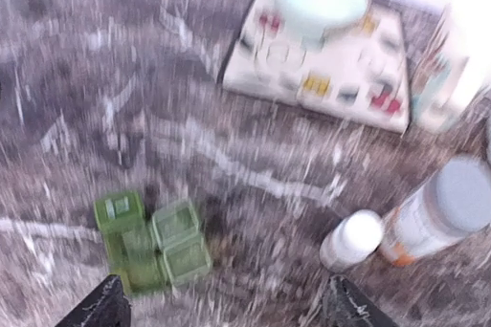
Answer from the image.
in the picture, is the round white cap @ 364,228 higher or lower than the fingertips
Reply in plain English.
The round white cap @ 364,228 is higher in the picture.

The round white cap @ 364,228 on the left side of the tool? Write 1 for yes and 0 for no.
0

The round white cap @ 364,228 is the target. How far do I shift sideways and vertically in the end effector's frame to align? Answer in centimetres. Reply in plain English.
The alignment correction needed for the round white cap @ 364,228 in the end effector's frame is 10 centimetres right and 7 centimetres down.

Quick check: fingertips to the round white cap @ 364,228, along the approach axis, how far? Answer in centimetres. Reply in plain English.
The round white cap @ 364,228 lies ahead of the gripper tips, along the gripper axis, by 10 centimetres.

